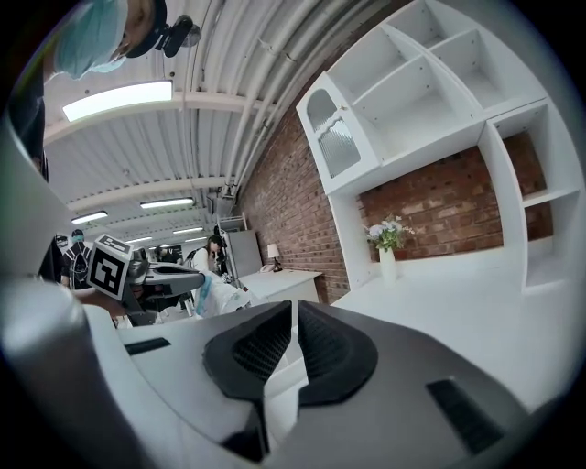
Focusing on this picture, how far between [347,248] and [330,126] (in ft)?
2.056

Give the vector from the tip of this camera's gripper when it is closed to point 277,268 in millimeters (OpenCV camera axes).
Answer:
(-197, 431, 1785)

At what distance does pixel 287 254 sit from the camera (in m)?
1.840

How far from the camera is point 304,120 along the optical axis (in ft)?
2.303

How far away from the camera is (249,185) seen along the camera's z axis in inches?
105.19

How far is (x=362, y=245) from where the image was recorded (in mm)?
765

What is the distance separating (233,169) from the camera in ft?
8.243

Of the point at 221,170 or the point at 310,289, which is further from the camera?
the point at 221,170

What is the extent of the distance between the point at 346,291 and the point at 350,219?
69.2 centimetres

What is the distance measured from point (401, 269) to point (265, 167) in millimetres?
2047

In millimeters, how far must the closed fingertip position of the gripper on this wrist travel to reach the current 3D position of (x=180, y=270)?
242

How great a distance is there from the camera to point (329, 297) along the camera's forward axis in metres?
1.281

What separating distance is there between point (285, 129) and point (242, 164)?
101.3 centimetres

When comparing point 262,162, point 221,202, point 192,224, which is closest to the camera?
point 262,162

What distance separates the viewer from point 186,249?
4.158 m

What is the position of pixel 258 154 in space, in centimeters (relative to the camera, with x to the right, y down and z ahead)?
(-54.8, -130.0, 201.8)

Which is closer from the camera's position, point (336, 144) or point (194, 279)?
point (194, 279)

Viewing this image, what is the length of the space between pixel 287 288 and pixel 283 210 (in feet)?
3.214

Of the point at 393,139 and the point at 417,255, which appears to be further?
the point at 417,255

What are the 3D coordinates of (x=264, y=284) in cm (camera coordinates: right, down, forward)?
(-29.1, 51.5, 135.4)

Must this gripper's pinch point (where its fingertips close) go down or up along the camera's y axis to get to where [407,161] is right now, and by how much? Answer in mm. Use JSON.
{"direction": "up", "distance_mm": 340}

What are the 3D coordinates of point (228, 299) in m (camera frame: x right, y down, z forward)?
(-0.110, 0.111, 0.211)

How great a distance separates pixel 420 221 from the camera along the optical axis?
57.2cm

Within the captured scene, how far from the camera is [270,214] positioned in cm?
205.1

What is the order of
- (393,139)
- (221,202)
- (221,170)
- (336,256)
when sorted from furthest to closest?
(221,202), (221,170), (336,256), (393,139)

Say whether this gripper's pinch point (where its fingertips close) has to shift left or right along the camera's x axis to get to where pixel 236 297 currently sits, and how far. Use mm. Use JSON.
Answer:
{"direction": "left", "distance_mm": 92}

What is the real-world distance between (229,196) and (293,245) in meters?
2.431
